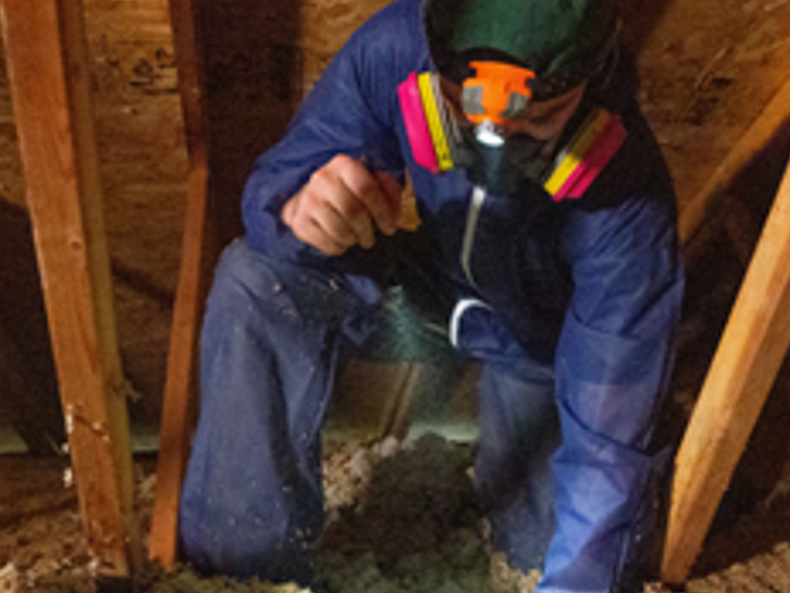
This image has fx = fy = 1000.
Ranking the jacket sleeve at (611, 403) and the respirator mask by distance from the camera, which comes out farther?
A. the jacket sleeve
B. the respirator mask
A
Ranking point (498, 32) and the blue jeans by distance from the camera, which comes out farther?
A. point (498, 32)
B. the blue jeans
B
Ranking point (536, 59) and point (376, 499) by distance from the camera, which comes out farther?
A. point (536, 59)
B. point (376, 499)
B
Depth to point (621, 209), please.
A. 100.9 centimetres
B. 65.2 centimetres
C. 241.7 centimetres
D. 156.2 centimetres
A
